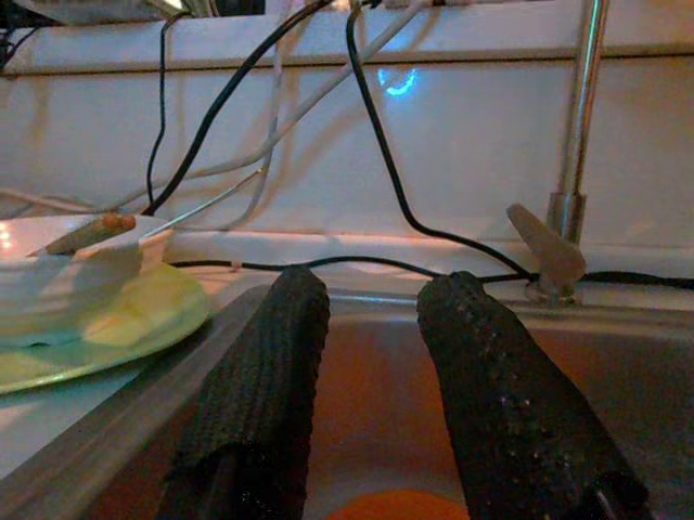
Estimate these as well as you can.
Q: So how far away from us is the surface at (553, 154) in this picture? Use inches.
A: Depth: 15.1 in.
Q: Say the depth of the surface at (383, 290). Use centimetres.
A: 39.3 cm.
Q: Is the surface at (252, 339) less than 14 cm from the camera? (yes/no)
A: yes
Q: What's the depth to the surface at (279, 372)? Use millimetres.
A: The surface at (279, 372) sits about 67 mm away.
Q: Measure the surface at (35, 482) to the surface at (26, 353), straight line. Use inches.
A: Around 5.0 in, point to point.
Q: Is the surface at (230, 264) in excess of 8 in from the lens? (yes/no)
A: yes
